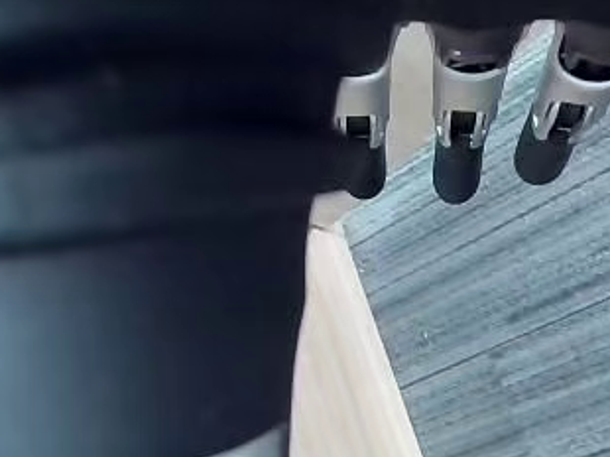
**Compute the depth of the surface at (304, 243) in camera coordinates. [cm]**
5.9 cm

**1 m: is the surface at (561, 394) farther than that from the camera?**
No

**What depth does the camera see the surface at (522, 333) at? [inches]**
23.5 in

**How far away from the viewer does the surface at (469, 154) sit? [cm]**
18.0 cm

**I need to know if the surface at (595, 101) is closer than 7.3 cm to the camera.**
No

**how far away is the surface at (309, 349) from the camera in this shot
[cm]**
62.4 cm

